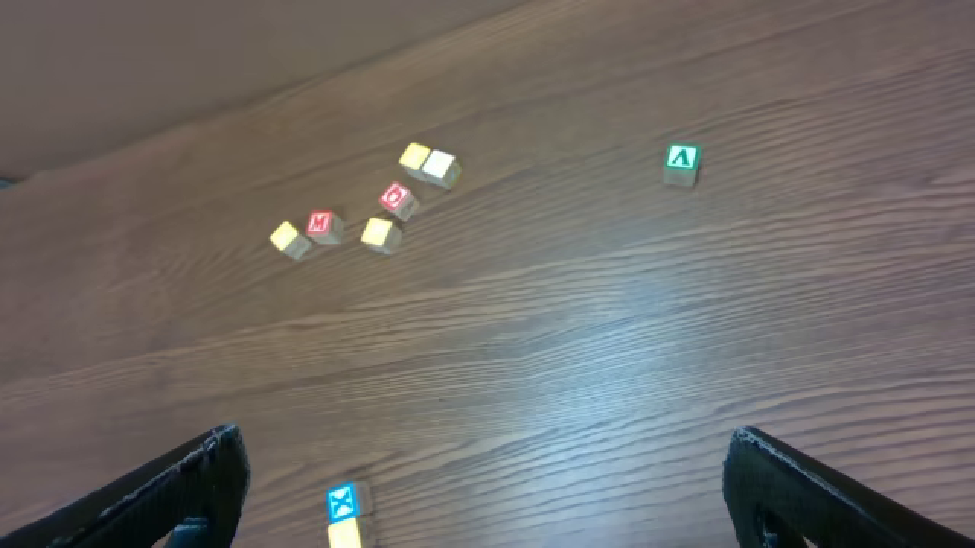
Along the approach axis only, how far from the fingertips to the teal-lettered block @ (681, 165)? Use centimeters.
Approx. 40.3 cm.
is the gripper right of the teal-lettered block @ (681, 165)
no
